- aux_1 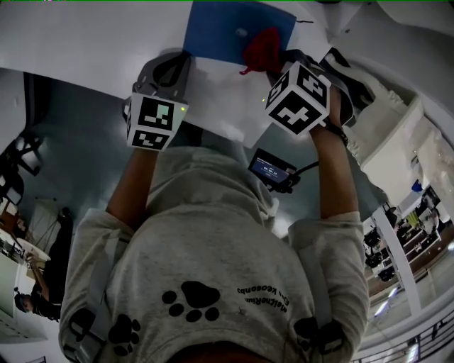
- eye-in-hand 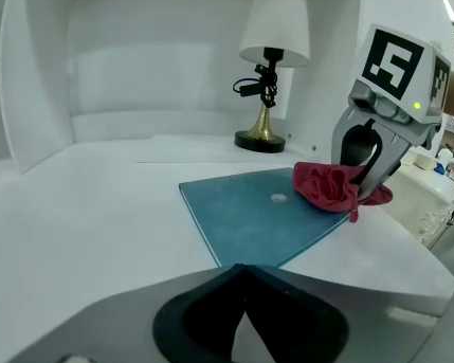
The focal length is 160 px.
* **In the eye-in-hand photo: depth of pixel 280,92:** 47 cm.
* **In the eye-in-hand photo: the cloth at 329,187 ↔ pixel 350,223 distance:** 6 cm.
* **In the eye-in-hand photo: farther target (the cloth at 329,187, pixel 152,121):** Pixel 152,121.
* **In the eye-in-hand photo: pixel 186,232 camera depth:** 14 cm.
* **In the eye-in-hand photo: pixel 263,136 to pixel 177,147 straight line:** 21 cm.
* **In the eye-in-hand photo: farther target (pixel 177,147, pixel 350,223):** Pixel 177,147.
